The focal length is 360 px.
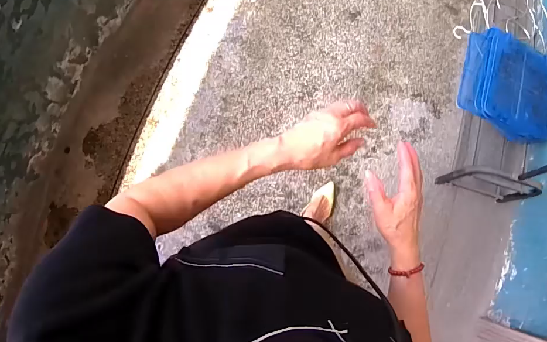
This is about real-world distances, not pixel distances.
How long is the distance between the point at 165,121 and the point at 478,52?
1.304 m

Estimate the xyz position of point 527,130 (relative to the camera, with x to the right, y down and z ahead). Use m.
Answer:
(0.991, -0.131, 1.162)

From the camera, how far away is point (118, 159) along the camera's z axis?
1.455 m

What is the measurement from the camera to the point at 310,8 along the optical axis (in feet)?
4.944

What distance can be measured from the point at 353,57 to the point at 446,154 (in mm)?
594

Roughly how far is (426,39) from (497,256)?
107.0 centimetres

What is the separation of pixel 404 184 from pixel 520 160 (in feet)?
4.038

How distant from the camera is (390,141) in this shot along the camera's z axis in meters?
1.449

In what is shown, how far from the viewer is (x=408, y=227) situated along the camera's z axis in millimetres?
444

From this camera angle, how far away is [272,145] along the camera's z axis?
1.406ft

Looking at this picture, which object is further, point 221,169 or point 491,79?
point 491,79

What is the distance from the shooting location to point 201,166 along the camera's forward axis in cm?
40.9

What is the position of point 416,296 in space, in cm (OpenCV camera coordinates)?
(18.3, 17.6, 44.0)

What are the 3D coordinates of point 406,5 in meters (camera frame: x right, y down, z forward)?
(0.642, -0.814, 1.555)

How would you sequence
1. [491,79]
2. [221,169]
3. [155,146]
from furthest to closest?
[155,146]
[491,79]
[221,169]

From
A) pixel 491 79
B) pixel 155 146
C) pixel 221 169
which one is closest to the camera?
pixel 221 169

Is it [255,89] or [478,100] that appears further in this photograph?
[255,89]

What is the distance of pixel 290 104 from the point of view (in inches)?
57.45

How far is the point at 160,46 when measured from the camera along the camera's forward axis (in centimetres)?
150.7

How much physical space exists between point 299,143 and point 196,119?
1.118 metres

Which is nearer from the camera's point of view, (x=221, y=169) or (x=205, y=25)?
(x=221, y=169)

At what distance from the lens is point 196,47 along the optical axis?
4.932 feet

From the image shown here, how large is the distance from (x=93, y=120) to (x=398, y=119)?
1336 millimetres
